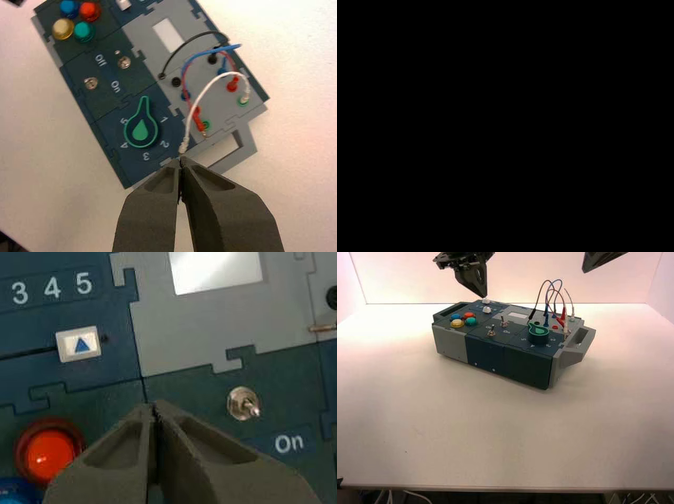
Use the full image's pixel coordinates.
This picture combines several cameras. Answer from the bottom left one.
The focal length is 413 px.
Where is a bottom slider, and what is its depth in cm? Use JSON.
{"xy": [79, 345], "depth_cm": 17.9}
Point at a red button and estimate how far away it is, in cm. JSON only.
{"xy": [47, 449], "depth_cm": 18.3}
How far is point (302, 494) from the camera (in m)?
0.07
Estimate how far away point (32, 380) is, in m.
0.19
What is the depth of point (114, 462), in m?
0.09
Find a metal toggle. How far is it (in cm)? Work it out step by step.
Position in the image: (242, 402)
Edges: (236, 387), (247, 420)
Size in pixels = √((247 - 236)² + (420 - 387)²) = 35 px
Physical size ≈ 1.8 cm
Distance from the camera = focal length × physical size / size in pixels = 413 × 1.8 / 35 = 21.2 cm
